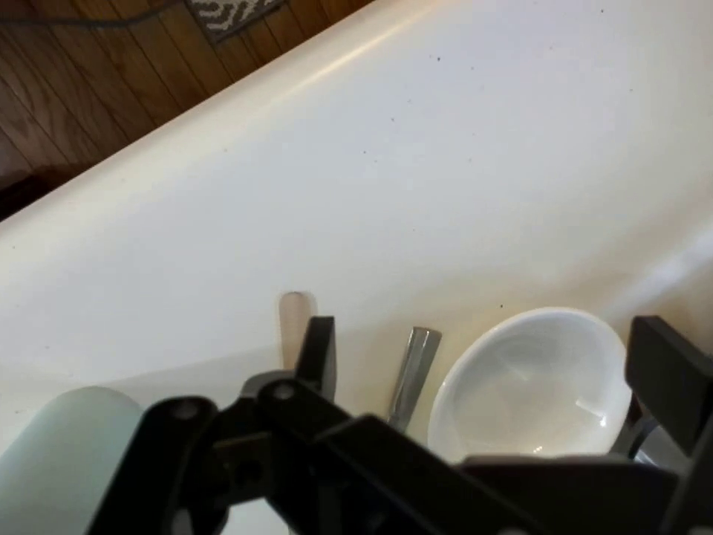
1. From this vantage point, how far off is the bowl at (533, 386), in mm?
348
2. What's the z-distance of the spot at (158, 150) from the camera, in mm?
253
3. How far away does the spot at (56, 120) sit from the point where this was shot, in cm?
107.5
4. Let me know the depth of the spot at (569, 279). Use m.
0.336
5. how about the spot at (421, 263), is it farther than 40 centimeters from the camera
Nope.
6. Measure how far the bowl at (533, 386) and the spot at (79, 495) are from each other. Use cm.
26.3
